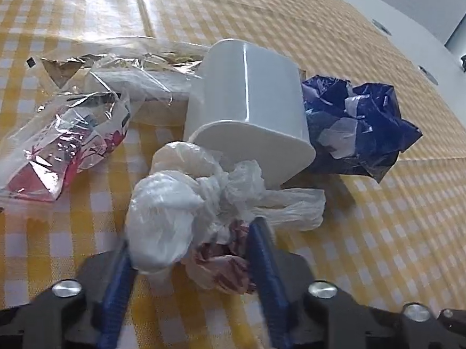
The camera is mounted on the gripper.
Do you know how wide the white container @ [247, 108] is? Roughly is fine. Answer: 6 centimeters.
